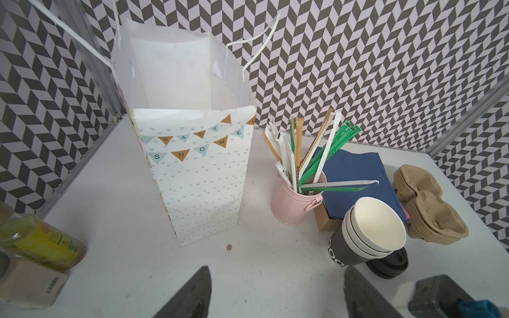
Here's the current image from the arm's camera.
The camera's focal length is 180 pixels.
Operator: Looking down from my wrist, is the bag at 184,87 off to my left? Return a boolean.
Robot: True
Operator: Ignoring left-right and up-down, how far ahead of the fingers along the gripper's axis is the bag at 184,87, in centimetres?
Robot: 30.3 cm.
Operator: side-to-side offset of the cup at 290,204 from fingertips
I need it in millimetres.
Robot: 42 mm right.
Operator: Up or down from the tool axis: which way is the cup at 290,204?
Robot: Down.
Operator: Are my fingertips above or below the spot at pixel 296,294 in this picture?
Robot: Above.
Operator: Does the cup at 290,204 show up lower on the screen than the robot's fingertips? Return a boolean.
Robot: False.
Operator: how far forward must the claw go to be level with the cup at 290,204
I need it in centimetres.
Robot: 22.8 cm.
